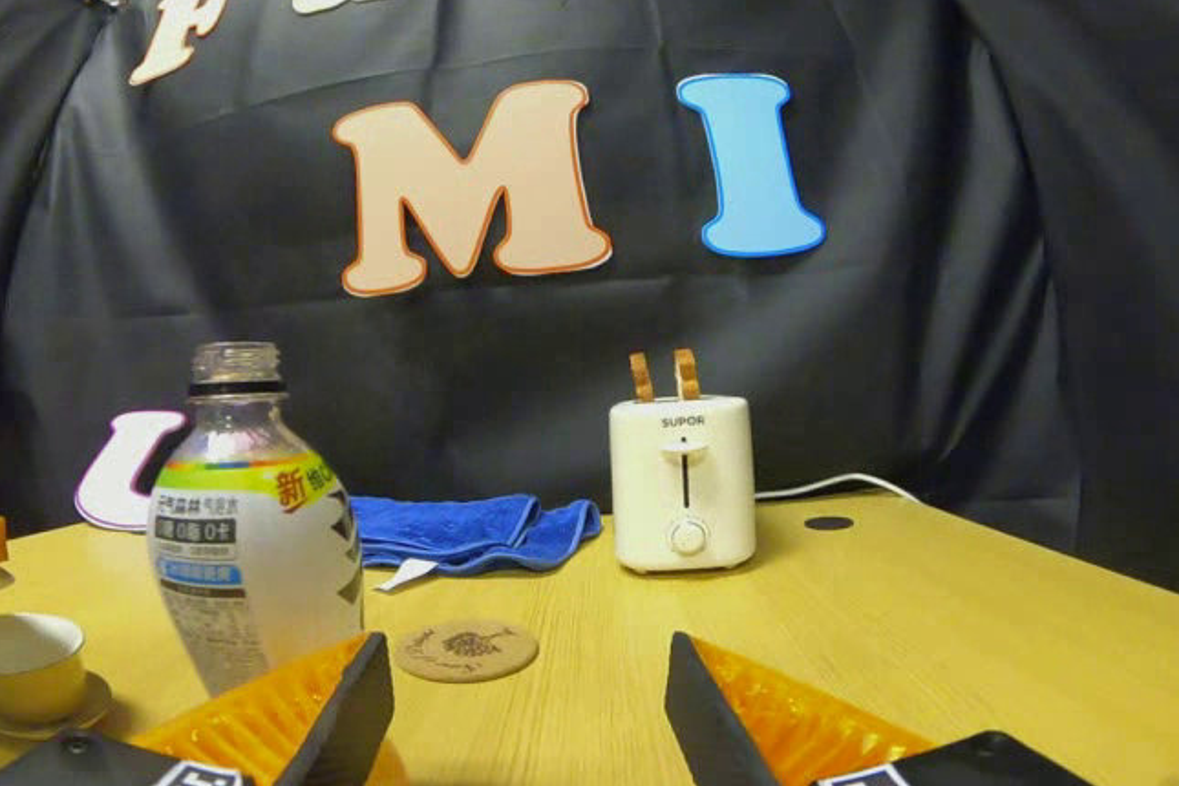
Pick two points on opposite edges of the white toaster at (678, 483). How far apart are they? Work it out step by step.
Physical size ≈ 12.2 cm
Opposite edges: (611, 486), (751, 480)
Size in the image = √((751 − 611)² + (486 − 480)²) = 140 px
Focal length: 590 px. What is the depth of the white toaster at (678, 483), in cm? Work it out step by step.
Depth = focal length × physical size / size in the image = 590 × 12.2 / 140 = 51.4 cm
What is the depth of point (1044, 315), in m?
0.55
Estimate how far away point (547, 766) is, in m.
0.23
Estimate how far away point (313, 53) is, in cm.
79.0
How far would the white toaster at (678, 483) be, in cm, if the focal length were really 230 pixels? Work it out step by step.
Depth = focal length × physical size / size in the image = 230 × 12.2 / 140 = 20.0 cm
